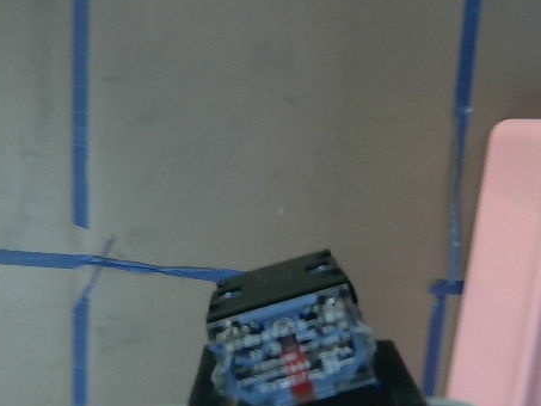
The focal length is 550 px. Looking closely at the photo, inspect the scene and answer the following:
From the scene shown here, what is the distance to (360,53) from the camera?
336mm

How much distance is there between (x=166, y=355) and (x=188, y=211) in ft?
0.330

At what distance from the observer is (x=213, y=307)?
146 millimetres

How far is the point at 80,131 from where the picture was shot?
1.120 ft

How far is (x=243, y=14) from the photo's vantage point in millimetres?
329

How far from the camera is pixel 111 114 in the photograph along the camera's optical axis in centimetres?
33.9

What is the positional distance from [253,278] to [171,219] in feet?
0.678

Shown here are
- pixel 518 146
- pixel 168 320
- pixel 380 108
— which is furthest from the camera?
pixel 168 320

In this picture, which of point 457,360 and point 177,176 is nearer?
point 177,176

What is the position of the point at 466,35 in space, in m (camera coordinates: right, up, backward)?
(0.119, 0.102, -0.336)

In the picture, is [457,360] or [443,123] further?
[457,360]

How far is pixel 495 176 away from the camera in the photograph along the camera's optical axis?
332 mm

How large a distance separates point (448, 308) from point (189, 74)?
22.8 cm

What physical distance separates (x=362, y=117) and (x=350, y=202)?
0.054 m

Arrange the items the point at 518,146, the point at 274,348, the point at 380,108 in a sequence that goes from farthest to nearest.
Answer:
the point at 380,108 > the point at 518,146 > the point at 274,348

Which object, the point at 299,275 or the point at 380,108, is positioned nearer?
the point at 299,275

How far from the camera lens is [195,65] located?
1.098ft

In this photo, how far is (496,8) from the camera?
33.3 cm

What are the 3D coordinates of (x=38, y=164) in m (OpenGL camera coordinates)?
(-0.146, 0.024, -0.345)

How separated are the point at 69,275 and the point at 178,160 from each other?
10.5 cm

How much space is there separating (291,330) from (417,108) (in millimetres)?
246

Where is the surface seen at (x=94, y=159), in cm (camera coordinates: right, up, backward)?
(-11.0, 2.7, -34.5)

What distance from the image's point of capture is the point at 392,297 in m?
0.372
